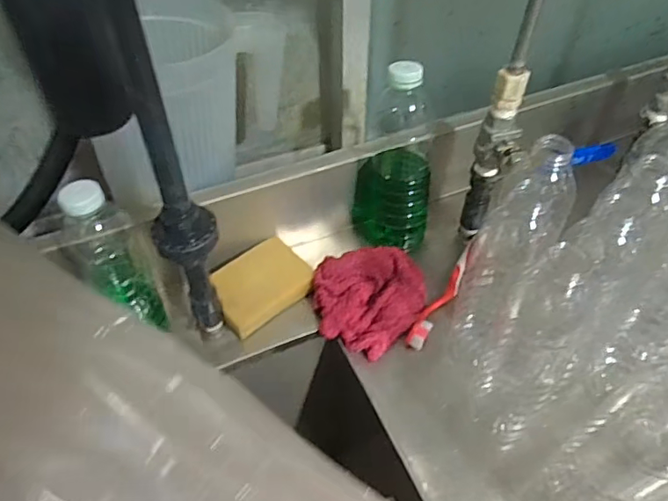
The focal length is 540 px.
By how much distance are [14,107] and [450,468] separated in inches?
20.85

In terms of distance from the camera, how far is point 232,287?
55.7 cm

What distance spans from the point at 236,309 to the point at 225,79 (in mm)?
222

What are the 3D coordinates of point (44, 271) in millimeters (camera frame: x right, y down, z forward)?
(-88, 6, 164)

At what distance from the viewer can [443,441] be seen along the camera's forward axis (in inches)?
18.62

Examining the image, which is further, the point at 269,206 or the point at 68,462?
the point at 269,206

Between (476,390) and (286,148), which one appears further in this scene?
(286,148)

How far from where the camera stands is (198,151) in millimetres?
496

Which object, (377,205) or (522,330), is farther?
(377,205)

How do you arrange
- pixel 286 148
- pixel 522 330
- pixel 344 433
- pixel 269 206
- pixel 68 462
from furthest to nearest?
pixel 286 148 > pixel 269 206 > pixel 344 433 > pixel 522 330 > pixel 68 462

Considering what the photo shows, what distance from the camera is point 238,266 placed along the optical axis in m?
0.57

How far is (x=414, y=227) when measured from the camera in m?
0.60

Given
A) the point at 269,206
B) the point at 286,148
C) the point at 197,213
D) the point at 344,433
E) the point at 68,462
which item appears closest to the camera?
the point at 68,462

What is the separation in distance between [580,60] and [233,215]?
0.55 metres

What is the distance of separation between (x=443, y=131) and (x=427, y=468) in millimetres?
364

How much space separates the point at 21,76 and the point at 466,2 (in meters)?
0.48

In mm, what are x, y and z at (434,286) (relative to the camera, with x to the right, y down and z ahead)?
(112, 41, 598)

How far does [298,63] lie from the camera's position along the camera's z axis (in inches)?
24.32

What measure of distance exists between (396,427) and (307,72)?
1.341 feet

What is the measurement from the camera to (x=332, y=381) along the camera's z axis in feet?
1.85

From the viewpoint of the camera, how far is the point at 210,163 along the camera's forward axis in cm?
53.1

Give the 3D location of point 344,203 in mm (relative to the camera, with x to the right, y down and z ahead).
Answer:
(13, -57, 655)

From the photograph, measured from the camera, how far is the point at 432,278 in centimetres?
60.3
